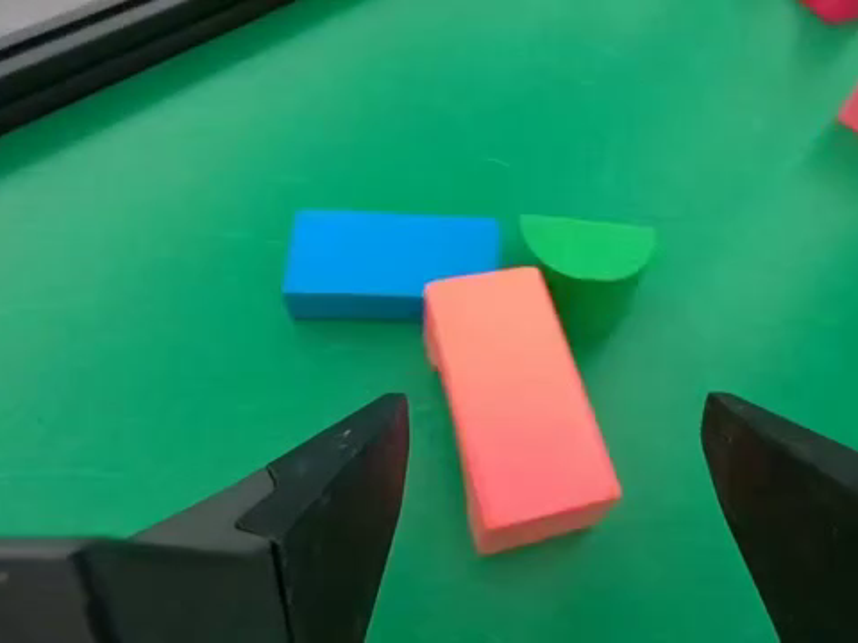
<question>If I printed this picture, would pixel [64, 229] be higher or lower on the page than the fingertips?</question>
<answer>Pixel [64, 229] is higher in the picture.</answer>
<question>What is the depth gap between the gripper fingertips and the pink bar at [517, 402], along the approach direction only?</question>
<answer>Along where the gripper points, the separation between its tips and the pink bar at [517, 402] is 0.021 metres.</answer>
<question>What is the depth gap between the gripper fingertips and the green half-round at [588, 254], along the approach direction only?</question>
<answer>Along where the gripper points, the separation between its tips and the green half-round at [588, 254] is 0.056 metres.</answer>
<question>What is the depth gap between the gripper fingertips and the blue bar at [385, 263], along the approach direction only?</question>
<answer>Along where the gripper points, the separation between its tips and the blue bar at [385, 263] is 0.066 metres.</answer>
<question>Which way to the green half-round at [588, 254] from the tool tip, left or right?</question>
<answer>To reach the green half-round at [588, 254], the hand has to go right.</answer>
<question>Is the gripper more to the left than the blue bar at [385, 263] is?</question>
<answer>No.</answer>
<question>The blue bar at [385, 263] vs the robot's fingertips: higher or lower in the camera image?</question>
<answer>The blue bar at [385, 263] is higher in the camera image.</answer>
